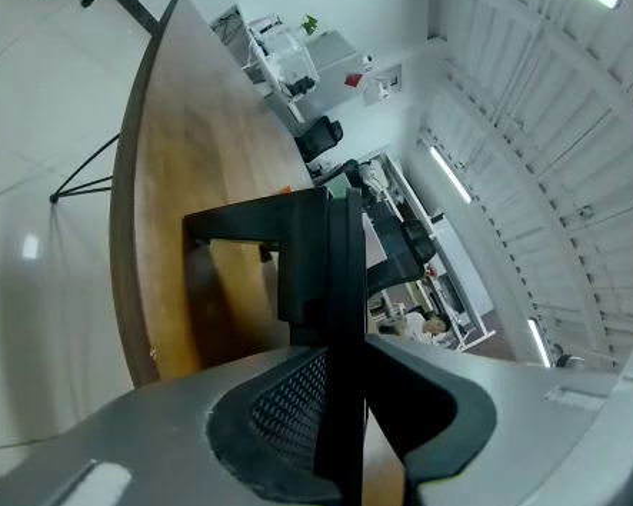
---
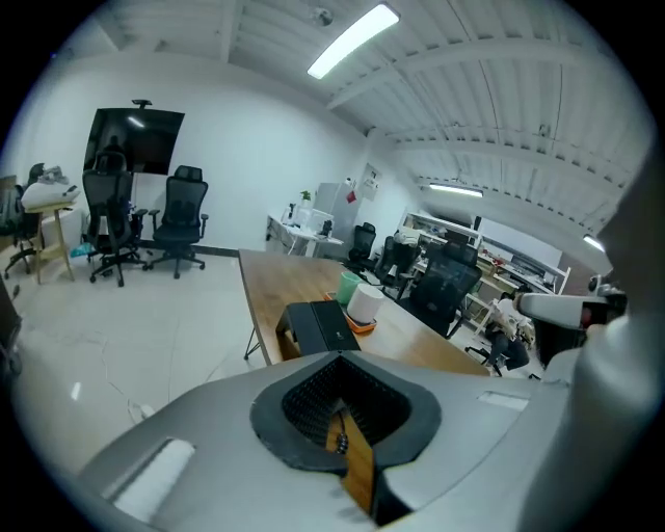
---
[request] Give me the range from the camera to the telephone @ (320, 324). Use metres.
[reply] 0.27
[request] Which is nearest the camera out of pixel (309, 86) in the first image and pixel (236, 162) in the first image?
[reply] pixel (236, 162) in the first image
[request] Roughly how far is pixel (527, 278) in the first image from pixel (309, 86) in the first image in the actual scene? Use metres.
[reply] 3.65
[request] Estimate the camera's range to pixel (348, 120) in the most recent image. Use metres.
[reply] 1.98
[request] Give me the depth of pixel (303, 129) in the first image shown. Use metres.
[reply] 2.20
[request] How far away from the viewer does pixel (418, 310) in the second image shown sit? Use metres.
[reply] 1.19
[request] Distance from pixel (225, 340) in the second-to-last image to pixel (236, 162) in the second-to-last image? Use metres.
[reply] 0.19
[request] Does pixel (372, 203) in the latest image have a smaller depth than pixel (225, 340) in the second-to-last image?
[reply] no
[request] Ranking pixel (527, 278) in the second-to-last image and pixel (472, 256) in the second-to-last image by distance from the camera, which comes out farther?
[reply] pixel (472, 256) in the second-to-last image
